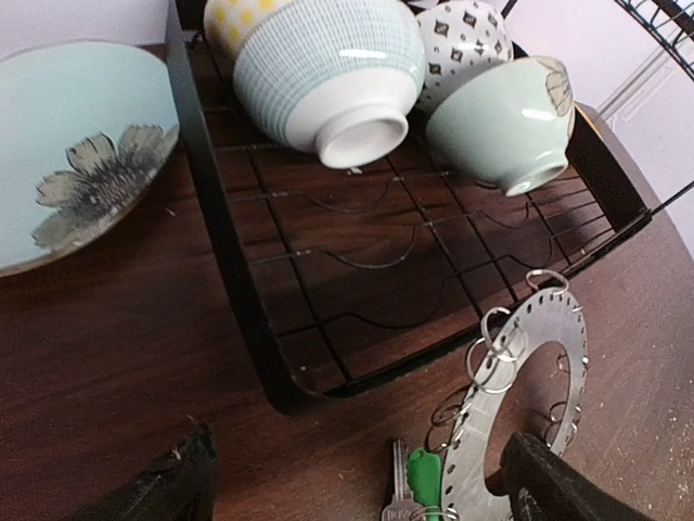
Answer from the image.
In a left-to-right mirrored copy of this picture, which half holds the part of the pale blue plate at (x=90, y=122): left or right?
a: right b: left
a
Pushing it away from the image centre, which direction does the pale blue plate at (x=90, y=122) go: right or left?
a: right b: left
b
